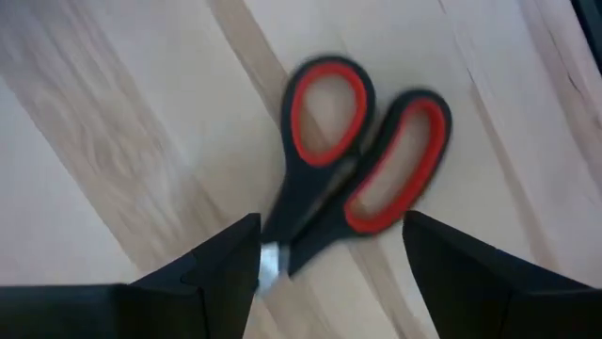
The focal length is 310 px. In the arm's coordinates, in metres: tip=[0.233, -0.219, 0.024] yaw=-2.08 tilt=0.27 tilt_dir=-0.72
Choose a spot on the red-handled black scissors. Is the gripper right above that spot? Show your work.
Red-handled black scissors: at (353, 161)
Where the gripper would land: (321, 207)
Error right in the image ≈ 0.014 m
Error up in the image ≈ 0.022 m
Image right, in the arm's axes = (cos(yaw), sin(yaw)) = (cos(-2.08), sin(-2.08)) = (-0.487, -0.873)
Image up, in the arm's axes = (-sin(yaw), cos(yaw)) = (0.873, -0.487)
Move = error right × image right + error up × image up = 0.014 × (-0.487, -0.873) + 0.022 × (0.873, -0.487) = (0.012, -0.023) m
Target = tip + move = (0.233, -0.219) + (0.012, -0.023) = (0.245, -0.242) m
Distance to move = √(0.012² + (-0.023)²) = 0.026 m
Lined up (within 0.02 m)? 0.026 ≥ 0.02, so no
